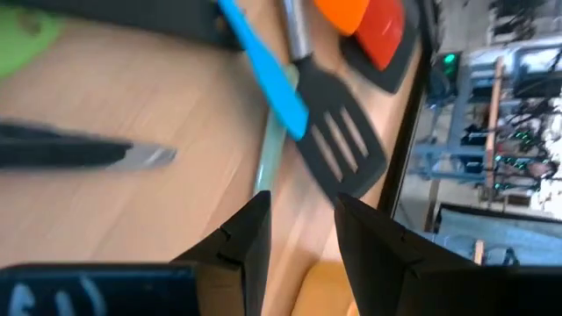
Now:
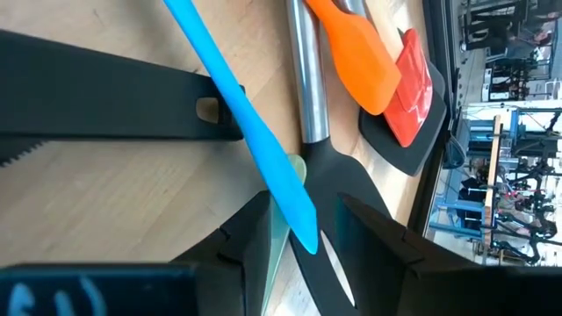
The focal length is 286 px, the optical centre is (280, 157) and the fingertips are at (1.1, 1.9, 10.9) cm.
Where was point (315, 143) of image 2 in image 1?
[302, 60]
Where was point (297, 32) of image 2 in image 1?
out of view
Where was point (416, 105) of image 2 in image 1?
[389, 29]
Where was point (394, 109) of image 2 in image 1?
[367, 31]
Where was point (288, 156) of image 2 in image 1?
[281, 69]
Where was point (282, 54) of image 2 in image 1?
out of view
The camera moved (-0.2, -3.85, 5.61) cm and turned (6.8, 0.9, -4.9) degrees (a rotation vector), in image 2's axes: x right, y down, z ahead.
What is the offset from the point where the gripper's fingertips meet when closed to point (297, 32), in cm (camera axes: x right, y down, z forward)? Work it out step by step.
Match in image 1: out of view, so can't triangulate
Depth ≈ 14.2 cm
Right of the camera = (x - centre x) · depth / focal length = (297 - 280) · 14.2 / 286 = 0.8 cm
Down from the camera = (y - centre y) · depth / focal length = (32 - 157) · 14.2 / 286 = -6.2 cm
From the fingertips = (right, down, depth) - fingertips = (0.8, -6.2, 14.2) - (1.1, 1.9, 10.9) = (-0.3, -8.1, 3.3) cm
Between the fingers? no
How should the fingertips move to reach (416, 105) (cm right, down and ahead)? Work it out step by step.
Match in image 1: (389, 29)
Lens distortion: small
Without the rotation = (389, 29) rotated by (-6.8, -0.9, 4.9) degrees = (388, 77)
Disparity in x = 388 - 416 = -28 px
Pixels from centre = 388 - 280 = 108 px
Depth = (focal length · move right - pixels from centre · move ahead) / disparity = (286 · (-0.2) - 108 · 5.61) / (-28) = (-57.2 - 605.88) / (-28) = -663.08 / (-28) = 23.7 cm
Right of the camera = (x - centre x) · depth / focal length = (416 - 280) · 23.7 / 286 = 11.3 cm
Down from the camera = (y - centre y) · depth / focal length = (105 - 157) · 23.7 / 286 = -4.3 cm
From the fingertips = (right, down, depth) - fingertips = (11.3, -4.3, 23.7) - (1.1, 1.9, 10.9) = (10.2, -6.2, 12.8) cm
Between the fingers? no
